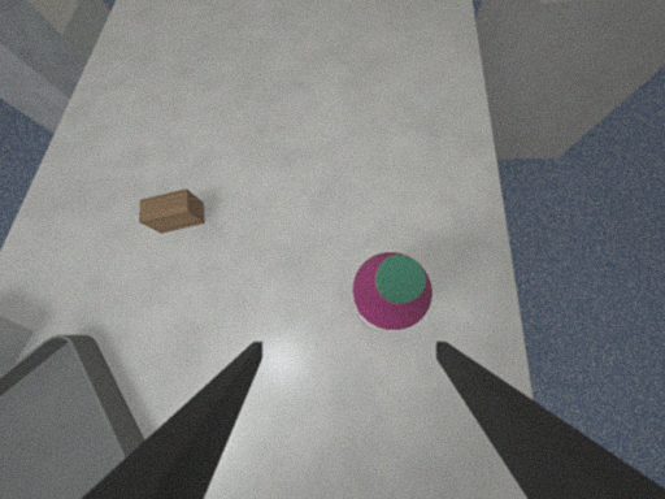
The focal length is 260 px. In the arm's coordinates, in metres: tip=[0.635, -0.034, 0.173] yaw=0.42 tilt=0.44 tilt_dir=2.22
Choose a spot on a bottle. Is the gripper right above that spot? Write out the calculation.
Bottle: pixel (394, 286)
Where the gripper would land: (355, 339)
Gap right in the image ≈ 0.027 m
Gap up in the image ≈ 0.035 m
Image right, in the arm's axes = (cos(yaw), sin(yaw)) = (cos(0.42), sin(0.42)) = (0.913, 0.408)
Image up, in the arm's axes = (-sin(yaw), cos(yaw)) = (-0.408, 0.913)
Move = gap right × image right + gap up × image up = 0.027 × (0.913, 0.408) + 0.035 × (-0.408, 0.913) = (0.010, 0.043) m
New position = tip + move = (0.635, -0.034) + (0.010, 0.043) = (0.645, 0.009) m
Distance to move = √(0.010² + 0.043²) = 0.044 m
Lined up (within 0.02 m)? 0.044 ≥ 0.02, so no
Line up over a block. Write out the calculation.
Block: pixel (172, 211)
Where the gripper would land: (355, 339)
Gap right in the image ≈ -0.227 m
Gap up in the image ≈ 0.154 m
Image right, in the arm's axes = (cos(yaw), sin(yaw)) = (cos(0.42), sin(0.42)) = (0.913, 0.408)
Image up, in the arm's axes = (-sin(yaw), cos(yaw)) = (-0.408, 0.913)
Move = gap right × image right + gap up × image up = -0.227 × (0.913, 0.408) + 0.154 × (-0.408, 0.913) = (-0.270, 0.048) m
New position = tip + move = (0.635, -0.034) + (-0.270, 0.048) = (0.365, 0.014) m
Distance to move = √((-0.270)² + 0.048²) = 0.274 m
Lined up to begin with (within 0.02 m)? 0.274 ≥ 0.02, so no
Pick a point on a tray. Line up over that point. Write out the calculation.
Tray: pixel (61, 421)
Where the gripper would land: (355, 339)
Gap right in the image ≈ -0.341 m
Gap up in the image ≈ -0.091 m
Image right, in the arm's axes = (cos(yaw), sin(yaw)) = (cos(0.42), sin(0.42)) = (0.913, 0.408)
Image up, in the arm's axes = (-sin(yaw), cos(yaw)) = (-0.408, 0.913)
Move = gap right × image right + gap up × image up = -0.341 × (0.913, 0.408) + (-0.091) × (-0.408, 0.913) = (-0.274, -0.222) m
New position = tip + move = (0.635, -0.034) + (-0.274, -0.222) = (0.361, -0.256) m
Distance to move = √((-0.274)² + (-0.222)²) = 0.353 m
Lined up to begin with (within 0.02 m)? 0.353 ≥ 0.02, so no
